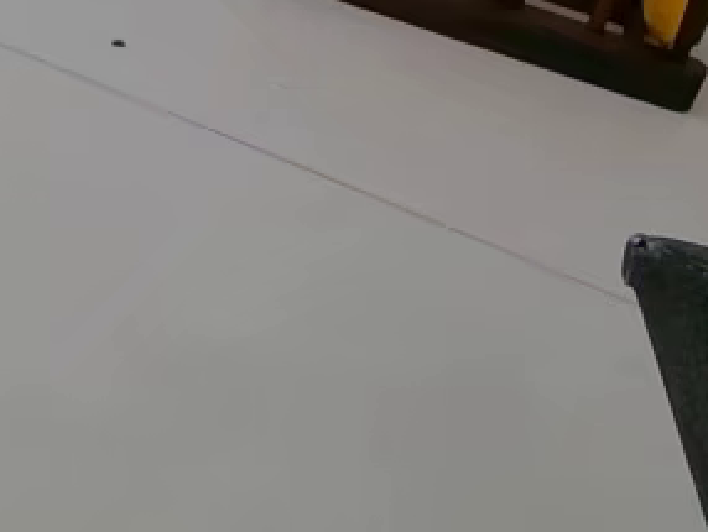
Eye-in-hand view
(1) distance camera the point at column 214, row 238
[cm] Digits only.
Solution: 27.5
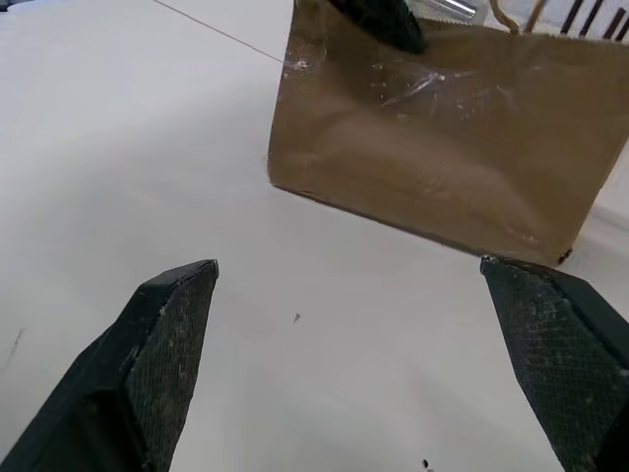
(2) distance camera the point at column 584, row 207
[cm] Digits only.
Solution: 21.9
